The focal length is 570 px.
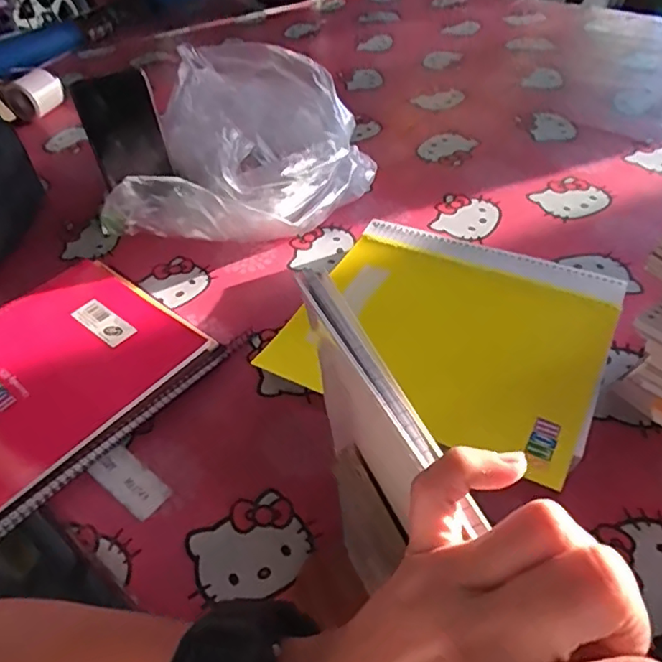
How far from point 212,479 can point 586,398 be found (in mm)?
287

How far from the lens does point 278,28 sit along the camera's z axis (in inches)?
48.69

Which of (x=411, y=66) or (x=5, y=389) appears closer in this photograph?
(x=5, y=389)

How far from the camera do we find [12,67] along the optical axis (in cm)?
107.6

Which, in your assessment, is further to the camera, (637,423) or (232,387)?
(232,387)

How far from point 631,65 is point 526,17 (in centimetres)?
30.3

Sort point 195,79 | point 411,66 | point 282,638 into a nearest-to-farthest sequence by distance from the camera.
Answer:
1. point 282,638
2. point 195,79
3. point 411,66

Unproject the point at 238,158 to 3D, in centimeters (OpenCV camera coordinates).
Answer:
(-10.7, -19.9, 66.2)

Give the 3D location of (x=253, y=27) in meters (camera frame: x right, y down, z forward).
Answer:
(-0.163, -0.639, 1.209)

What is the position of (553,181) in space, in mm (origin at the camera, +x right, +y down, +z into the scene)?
(264, -178, 683)

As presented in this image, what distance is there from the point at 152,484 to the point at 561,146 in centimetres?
63.6

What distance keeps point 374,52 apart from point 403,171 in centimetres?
42.4

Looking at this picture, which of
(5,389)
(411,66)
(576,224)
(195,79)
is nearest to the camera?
(5,389)

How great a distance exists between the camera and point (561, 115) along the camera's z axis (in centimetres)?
79.2

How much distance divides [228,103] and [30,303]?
0.372 m

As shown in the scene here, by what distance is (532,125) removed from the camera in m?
0.773

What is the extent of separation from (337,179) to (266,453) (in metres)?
0.337

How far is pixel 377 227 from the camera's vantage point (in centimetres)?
59.3

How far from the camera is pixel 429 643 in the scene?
6.20 inches

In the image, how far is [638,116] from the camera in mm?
777

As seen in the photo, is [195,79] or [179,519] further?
[195,79]

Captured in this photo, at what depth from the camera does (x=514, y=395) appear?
432 mm

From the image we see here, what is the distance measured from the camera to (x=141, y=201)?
593 millimetres
